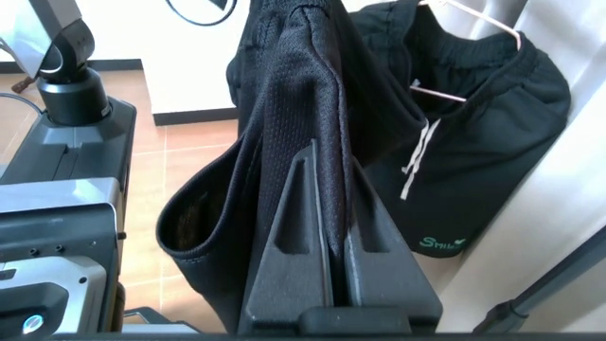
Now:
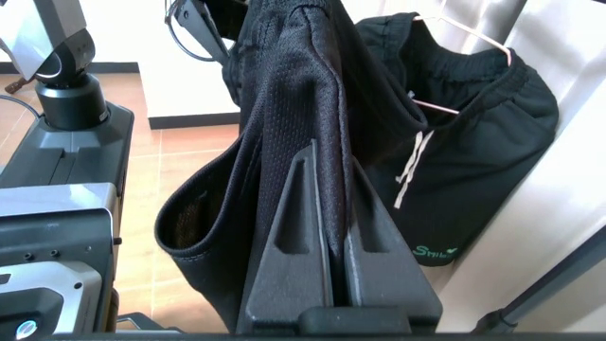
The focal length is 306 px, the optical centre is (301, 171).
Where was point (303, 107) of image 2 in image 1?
moved
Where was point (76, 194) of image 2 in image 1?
[79, 189]
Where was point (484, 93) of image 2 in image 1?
[492, 79]
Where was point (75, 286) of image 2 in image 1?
[80, 281]
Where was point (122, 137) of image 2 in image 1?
[125, 132]
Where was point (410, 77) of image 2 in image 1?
[415, 64]
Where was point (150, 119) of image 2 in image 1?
[154, 116]
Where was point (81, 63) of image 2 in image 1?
[82, 57]
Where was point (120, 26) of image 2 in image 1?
[123, 22]
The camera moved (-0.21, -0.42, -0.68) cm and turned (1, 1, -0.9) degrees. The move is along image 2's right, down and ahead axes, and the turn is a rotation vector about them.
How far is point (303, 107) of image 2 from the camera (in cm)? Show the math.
Same point in image 1: it moved, so can't triangulate
Estimated depth ≈ 11.1 cm
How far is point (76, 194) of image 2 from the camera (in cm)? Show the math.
Same point in image 1: (79, 189)
Lens distortion: small
Corrected for the turn = (79, 189) rotated by (-1, -1, 0.9) degrees = (70, 191)
Parallax in x = 70 − 76 = -6 px, too small to triangulate
Estimated depth ≈ 39.8 cm
